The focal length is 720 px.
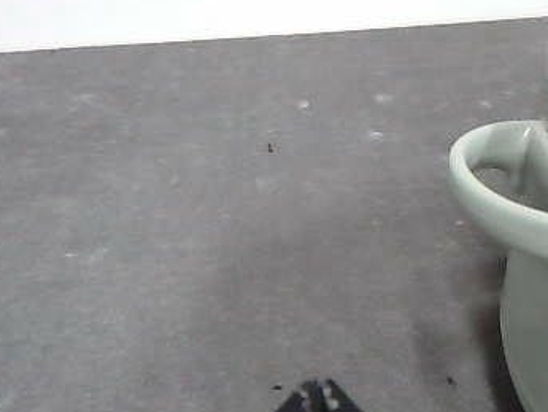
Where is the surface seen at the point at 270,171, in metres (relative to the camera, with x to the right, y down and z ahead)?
(-0.002, -0.023, 0.481)

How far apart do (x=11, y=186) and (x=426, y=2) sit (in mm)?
451

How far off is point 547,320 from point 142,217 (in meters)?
0.271

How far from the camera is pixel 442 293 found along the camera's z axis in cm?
34.9

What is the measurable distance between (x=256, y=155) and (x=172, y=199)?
0.078 m

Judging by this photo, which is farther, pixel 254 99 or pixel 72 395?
pixel 254 99

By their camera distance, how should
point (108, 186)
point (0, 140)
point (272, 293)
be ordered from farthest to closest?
point (0, 140) → point (108, 186) → point (272, 293)

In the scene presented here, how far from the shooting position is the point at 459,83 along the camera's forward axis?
59.5cm

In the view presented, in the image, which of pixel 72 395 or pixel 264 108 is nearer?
pixel 72 395

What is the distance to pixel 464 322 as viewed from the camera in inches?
12.91

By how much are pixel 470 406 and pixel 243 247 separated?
0.163 metres

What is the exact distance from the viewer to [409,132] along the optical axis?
0.519 meters

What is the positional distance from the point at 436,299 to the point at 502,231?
0.533ft

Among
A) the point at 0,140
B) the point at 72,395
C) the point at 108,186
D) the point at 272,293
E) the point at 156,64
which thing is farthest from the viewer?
the point at 156,64

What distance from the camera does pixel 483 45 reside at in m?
0.679

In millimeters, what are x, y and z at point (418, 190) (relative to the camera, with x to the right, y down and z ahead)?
(89, -10, 443)

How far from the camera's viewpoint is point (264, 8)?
74.1 centimetres

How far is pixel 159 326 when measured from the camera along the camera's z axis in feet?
1.129

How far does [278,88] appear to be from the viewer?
0.618 meters

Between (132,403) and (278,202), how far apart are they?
17.7 centimetres

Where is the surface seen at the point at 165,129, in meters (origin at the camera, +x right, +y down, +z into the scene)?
(-0.081, -0.057, 0.555)

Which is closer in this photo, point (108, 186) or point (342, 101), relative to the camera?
point (108, 186)

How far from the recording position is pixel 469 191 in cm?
19.9
